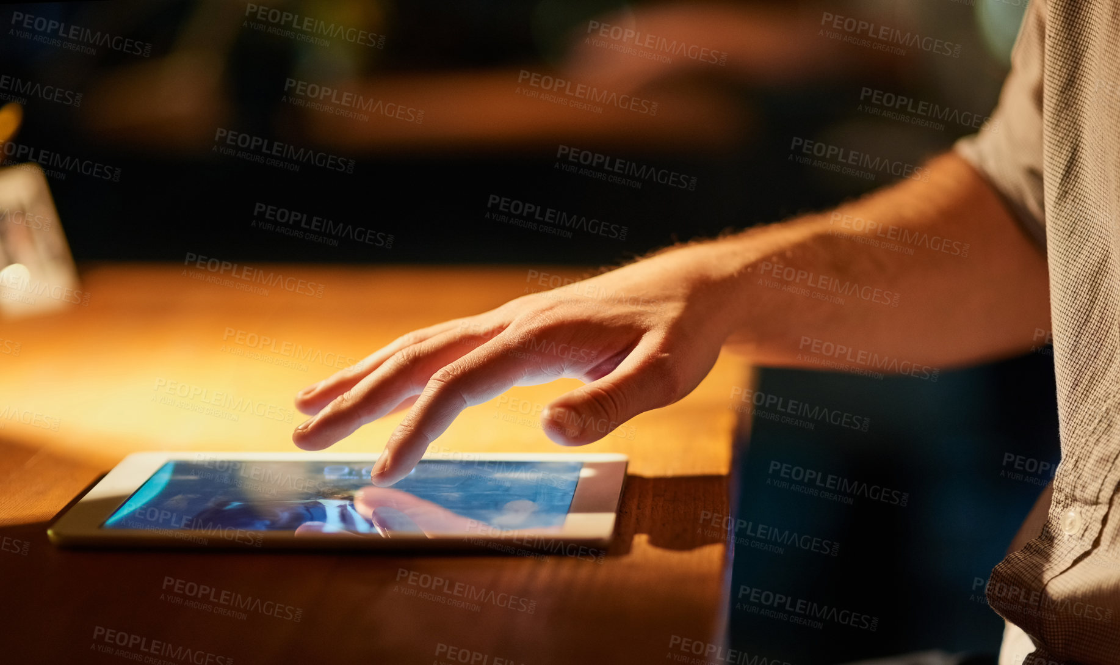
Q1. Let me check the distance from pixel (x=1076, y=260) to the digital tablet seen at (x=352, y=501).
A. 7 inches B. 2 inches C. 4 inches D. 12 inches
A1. D.

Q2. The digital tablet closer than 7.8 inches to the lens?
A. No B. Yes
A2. A.

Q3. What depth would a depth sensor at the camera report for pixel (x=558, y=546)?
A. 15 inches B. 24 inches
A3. A.

